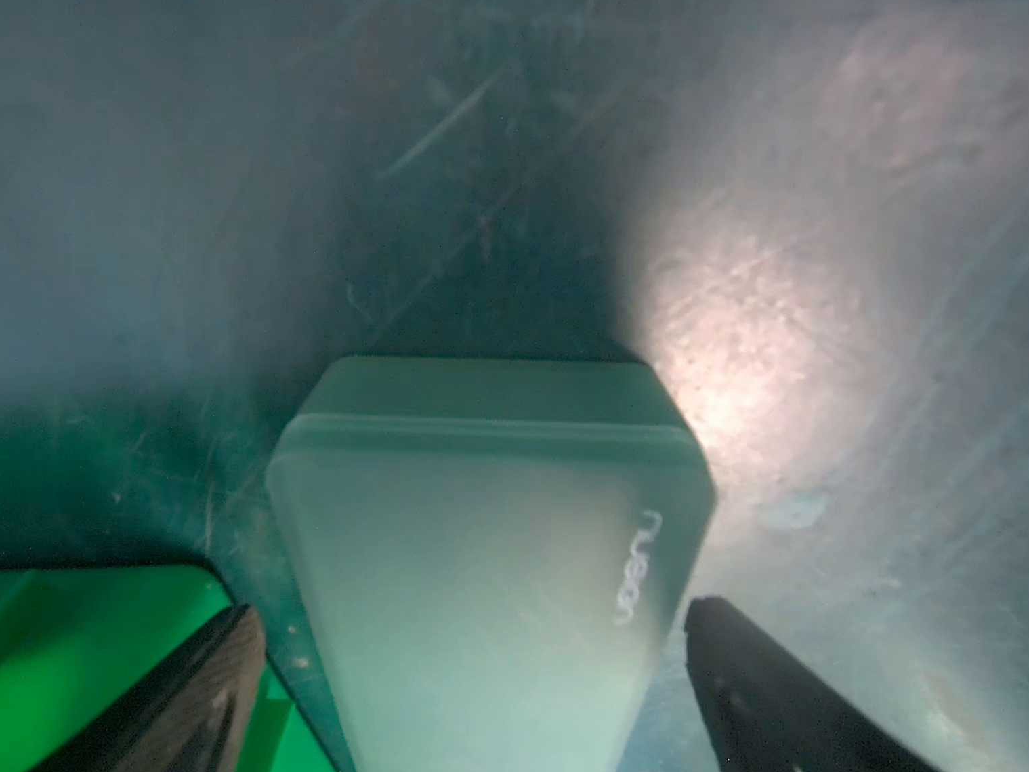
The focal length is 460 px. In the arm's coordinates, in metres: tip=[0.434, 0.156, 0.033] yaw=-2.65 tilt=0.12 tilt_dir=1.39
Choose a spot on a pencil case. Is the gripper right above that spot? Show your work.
Pencil case: at (490, 592)
Going straight down, the gripper lands at: (465, 643)
Offset right in the picture ≈ 0.005 m
Offset up in the picture ≈ 0.021 m
Picture right, in the arm's axes = (cos(yaw), sin(yaw)) = (cos(-2.65), sin(-2.65)) = (-0.882, -0.472)
Picture up, in the arm's axes = (-sin(yaw), cos(yaw)) = (0.472, -0.882)
Move = offset right × picture right + offset up × picture up = 0.005 × (-0.882, -0.472) + 0.021 × (0.472, -0.882) = (0.006, -0.021) m
Goal = tip + move = (0.434, 0.156) + (0.006, -0.021) = (0.440, 0.135) m
Length of the move = √(0.006² + (-0.021)²) = 0.022 m
Lined up (within 0.02 m)? 0.022 ≥ 0.02, so no
